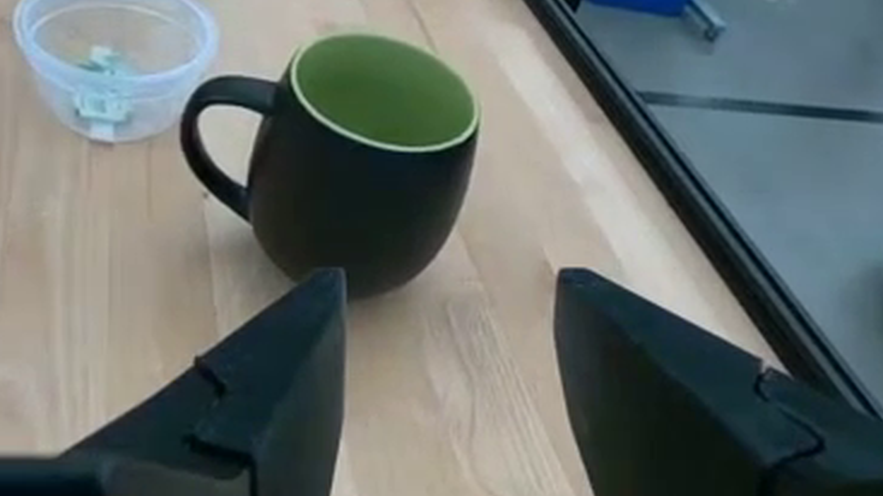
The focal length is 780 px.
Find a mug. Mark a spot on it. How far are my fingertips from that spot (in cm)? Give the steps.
Where the fingertips would meet: pixel (447, 298), depth ≈ 10.9 cm
Mug: pixel (350, 198), depth ≈ 31.8 cm
Forward = object depth - fingertip depth = 31.8 - 10.9 = 20.9 cm
Right of the fingertips ≈ -2.0 cm
Down from the fingertips ≈ -0.5 cm
Distance = √(forward² + right² + down²) = √(20.9² + (-2.0)² + (-0.5)²) = 21.0 cm
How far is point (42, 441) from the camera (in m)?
0.29
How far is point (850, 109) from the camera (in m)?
2.57
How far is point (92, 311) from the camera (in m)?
0.34
